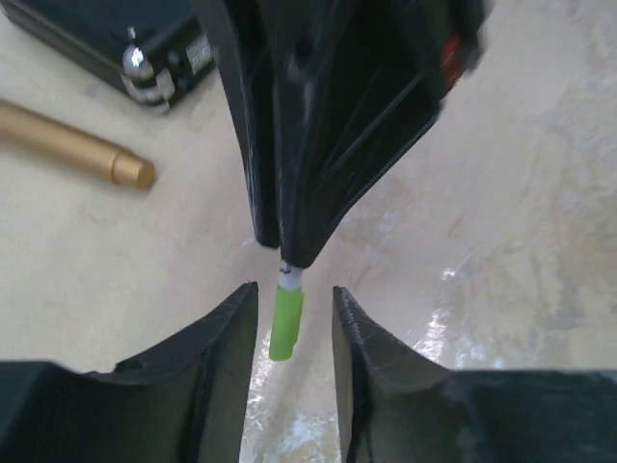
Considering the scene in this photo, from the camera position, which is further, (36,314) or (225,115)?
(225,115)

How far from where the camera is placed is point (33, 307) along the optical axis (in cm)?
26.7

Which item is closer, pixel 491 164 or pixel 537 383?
pixel 537 383

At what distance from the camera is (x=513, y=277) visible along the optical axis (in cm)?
28.4

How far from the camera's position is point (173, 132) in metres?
0.329

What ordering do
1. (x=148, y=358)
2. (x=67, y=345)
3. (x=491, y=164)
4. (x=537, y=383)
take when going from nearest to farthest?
(x=537, y=383)
(x=148, y=358)
(x=67, y=345)
(x=491, y=164)

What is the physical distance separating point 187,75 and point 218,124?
0.048 m

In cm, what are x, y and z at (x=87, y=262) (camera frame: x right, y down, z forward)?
(-17.2, 2.1, 28.1)

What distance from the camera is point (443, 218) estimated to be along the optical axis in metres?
0.302

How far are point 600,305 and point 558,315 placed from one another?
3.5 cm

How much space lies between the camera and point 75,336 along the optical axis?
26.0cm

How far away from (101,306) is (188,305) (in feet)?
0.205

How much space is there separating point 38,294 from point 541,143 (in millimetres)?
429

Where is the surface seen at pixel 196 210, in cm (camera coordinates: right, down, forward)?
(-9.5, -1.9, 30.0)

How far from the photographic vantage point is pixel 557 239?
11.70 inches

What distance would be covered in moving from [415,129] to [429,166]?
20.0cm

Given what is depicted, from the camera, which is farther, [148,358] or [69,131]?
[69,131]

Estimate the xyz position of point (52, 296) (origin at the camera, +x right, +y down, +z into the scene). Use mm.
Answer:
(-191, 45, 270)

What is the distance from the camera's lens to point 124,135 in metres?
0.326

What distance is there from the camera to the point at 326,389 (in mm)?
251

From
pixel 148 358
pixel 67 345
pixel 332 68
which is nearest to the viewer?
pixel 148 358

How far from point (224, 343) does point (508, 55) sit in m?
0.415

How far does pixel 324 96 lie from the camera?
0.332 ft
